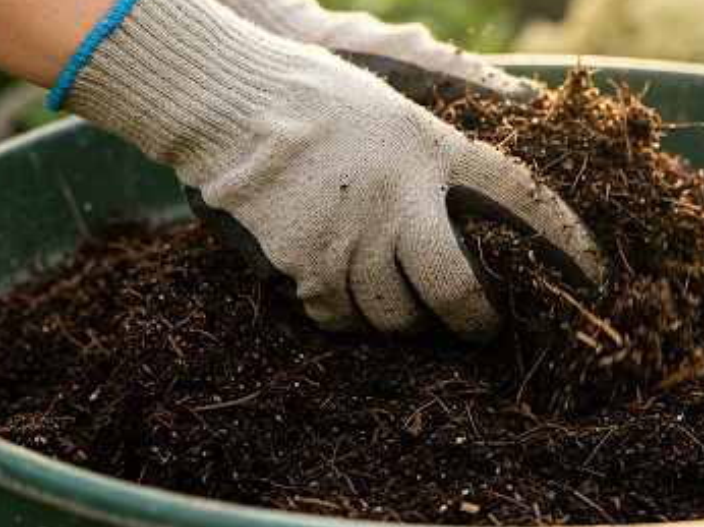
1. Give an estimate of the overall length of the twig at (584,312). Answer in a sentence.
It measures roughly 4.2 centimetres.
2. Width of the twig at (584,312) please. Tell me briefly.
Close to 0.3 centimetres.
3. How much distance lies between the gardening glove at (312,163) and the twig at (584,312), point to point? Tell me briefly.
~12.0 centimetres
